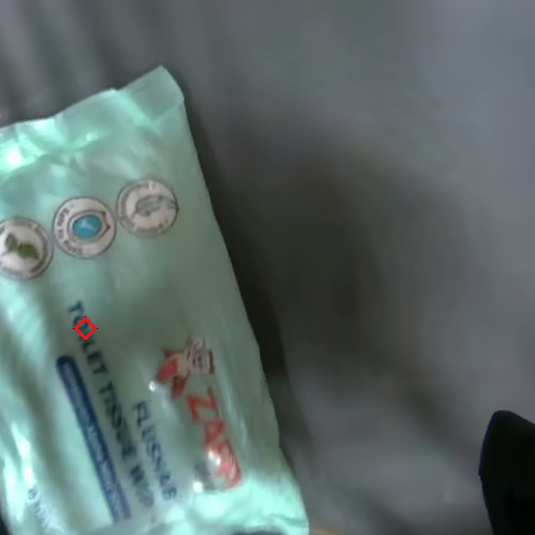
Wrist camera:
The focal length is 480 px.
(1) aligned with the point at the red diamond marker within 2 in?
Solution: Yep
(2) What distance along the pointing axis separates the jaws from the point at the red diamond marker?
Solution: The point at the red diamond marker is 1.2 in ahead.
